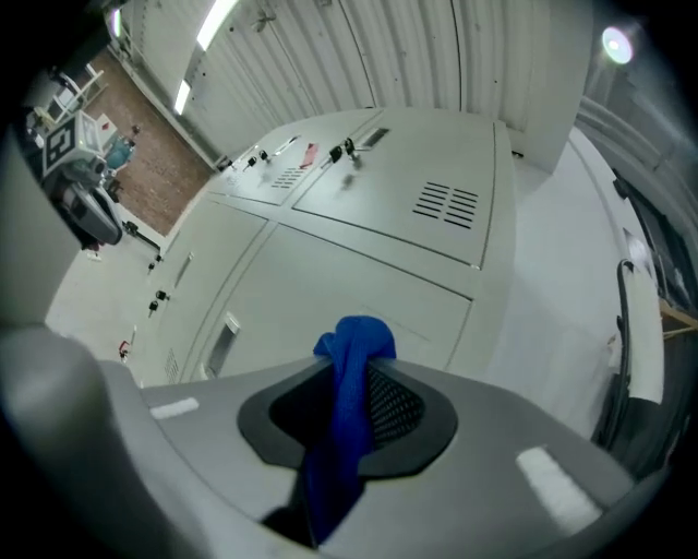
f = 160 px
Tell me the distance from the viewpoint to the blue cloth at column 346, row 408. In this image, the depth of the blue cloth at column 346, row 408 is roughly 88 millimetres.
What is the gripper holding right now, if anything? It appears to be holding a piece of blue cloth between its dark fingertips.
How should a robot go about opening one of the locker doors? Make sure it is unlocked, then grip the handle and pull the door gently outward along its swing.
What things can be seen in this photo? The view includes pale metal lockers with keys in their locks, a blue cloth, the gripper, a corrugated wall, ceiling lights, a brick-like brown surface and another device with a square black-and-white marker.
